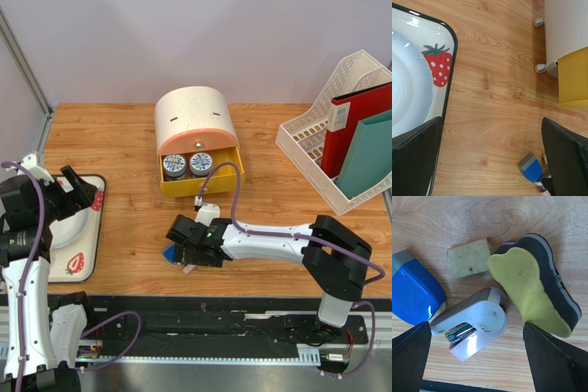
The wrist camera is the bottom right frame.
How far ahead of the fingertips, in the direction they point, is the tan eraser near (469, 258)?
about 1.2 in
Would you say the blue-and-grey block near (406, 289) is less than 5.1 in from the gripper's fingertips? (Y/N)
Y
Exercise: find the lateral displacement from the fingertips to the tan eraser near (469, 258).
0.2 in to the left
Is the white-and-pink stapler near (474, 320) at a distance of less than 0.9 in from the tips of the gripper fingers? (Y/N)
Y
